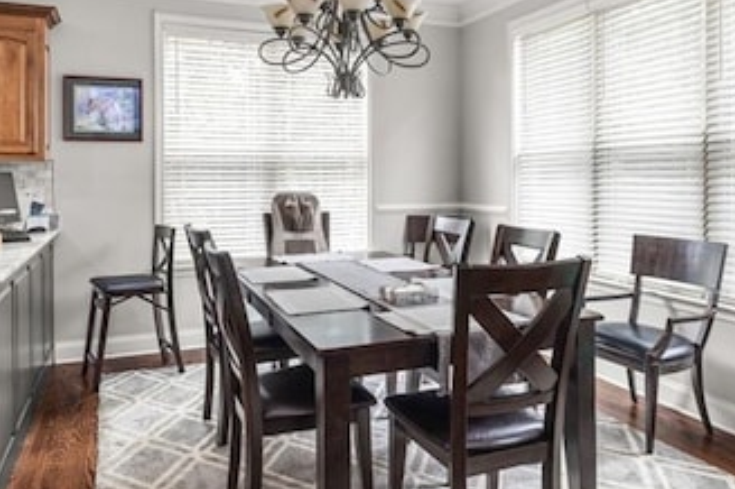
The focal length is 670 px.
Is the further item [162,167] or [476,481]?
[162,167]

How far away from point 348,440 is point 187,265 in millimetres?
3070

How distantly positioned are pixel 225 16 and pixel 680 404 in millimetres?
3927

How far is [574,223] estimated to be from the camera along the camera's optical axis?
14.4 ft

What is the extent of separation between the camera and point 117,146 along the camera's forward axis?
4.66m

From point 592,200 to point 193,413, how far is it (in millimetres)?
2703

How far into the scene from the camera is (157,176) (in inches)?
187

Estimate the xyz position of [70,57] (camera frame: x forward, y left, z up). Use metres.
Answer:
(4.49, 2.00, 1.27)

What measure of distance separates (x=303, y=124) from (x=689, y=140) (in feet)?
9.26

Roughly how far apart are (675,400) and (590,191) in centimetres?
135

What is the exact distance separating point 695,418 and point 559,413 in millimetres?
1845

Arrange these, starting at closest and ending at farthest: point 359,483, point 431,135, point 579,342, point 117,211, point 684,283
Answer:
point 579,342
point 359,483
point 684,283
point 117,211
point 431,135

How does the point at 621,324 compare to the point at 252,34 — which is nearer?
the point at 621,324

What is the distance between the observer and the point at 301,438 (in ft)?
10.9

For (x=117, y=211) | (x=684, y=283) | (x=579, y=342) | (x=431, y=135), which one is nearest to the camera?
(x=579, y=342)

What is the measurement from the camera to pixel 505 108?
5.03 metres

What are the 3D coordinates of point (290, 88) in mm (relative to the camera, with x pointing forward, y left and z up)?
(5126, 596, 1217)

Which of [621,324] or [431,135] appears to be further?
[431,135]

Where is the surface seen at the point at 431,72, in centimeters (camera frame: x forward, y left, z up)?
(552, -54, 145)

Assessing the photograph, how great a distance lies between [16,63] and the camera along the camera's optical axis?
13.4ft

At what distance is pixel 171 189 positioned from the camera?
4837 millimetres

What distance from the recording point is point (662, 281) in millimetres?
3660

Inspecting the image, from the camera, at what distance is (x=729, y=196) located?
3291 mm
